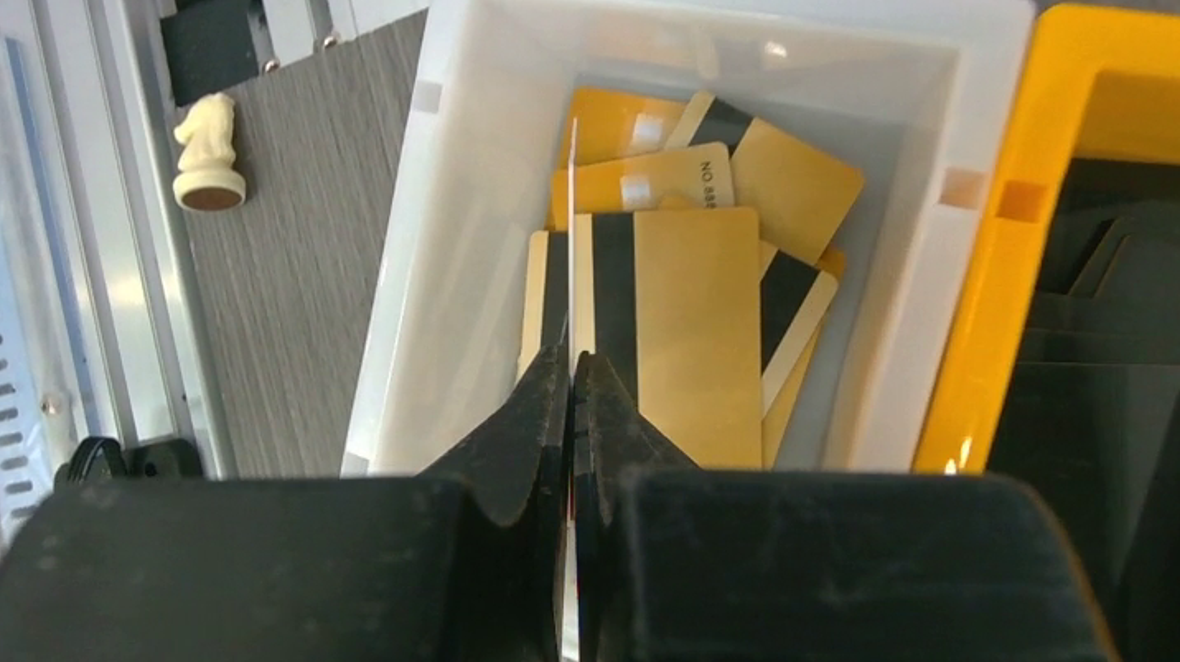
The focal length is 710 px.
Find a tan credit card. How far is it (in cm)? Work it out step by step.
Pixel: (796, 183)
Edge pixels: (674, 126), (840, 221)
Size in pixels = sqrt((840 - 674)^2 + (221 - 126)^2) = 191 px
Actual size: about 5.3 cm
Depth = focal length * actual size / size in pixels = 710 * 5.3 / 191 = 19.7 cm
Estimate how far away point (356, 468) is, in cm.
17.2
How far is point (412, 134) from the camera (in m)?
0.164
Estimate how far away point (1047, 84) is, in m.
0.125
